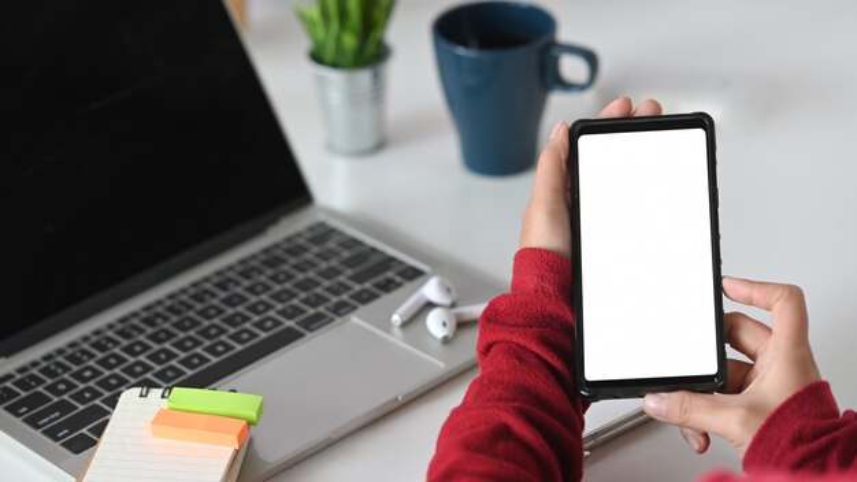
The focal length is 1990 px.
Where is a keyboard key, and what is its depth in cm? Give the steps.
Pixel: (242, 358)
Opposite edges: (181, 385), (297, 330)
Size in pixels = √((297 − 181)² + (385 − 330)²) = 128 px
Actual size ≈ 7.7 cm
Distance from the camera = focal length × actual size ÷ size in pixels = 1990 × 7.7 ÷ 128 = 119.7 cm
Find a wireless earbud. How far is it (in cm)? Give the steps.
Pixel: (425, 296)
Opposite edges: (390, 321), (451, 284)
Size in pixels = √((451 − 390)² + (321 − 284)²) = 71 px
Actual size ≈ 4.3 cm
Distance from the camera = focal length × actual size ÷ size in pixels = 1990 × 4.3 ÷ 71 = 120.5 cm
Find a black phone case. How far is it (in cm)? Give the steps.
Pixel: (577, 296)
Opposite edges: (645, 118), (648, 392)
Size in pixels = √((648 − 645)² + (392 − 118)²) = 274 px
Actual size ≈ 14.4 cm
Distance from the camera = focal length × actual size ÷ size in pixels = 1990 × 14.4 ÷ 274 = 104.6 cm
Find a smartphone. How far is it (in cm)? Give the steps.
Pixel: (646, 255)
Opposite edges: (641, 118), (649, 389)
Size in pixels = √((649 − 641)² + (389 − 118)²) = 271 px
Actual size ≈ 14.4 cm
Distance from the camera = focal length × actual size ÷ size in pixels = 1990 × 14.4 ÷ 271 = 105.7 cm
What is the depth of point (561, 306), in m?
1.07
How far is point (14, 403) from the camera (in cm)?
115.6
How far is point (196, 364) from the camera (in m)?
1.18
